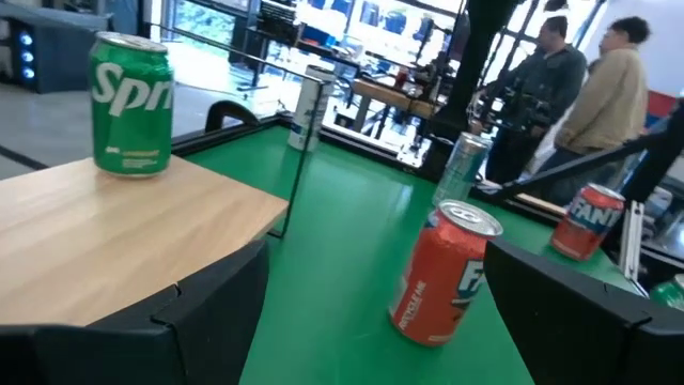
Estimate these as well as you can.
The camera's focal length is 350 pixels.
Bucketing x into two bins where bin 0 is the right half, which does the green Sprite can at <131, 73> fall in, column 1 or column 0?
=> Column 1.
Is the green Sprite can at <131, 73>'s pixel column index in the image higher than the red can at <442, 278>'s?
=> No.
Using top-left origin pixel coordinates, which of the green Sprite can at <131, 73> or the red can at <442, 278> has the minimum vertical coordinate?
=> The green Sprite can.
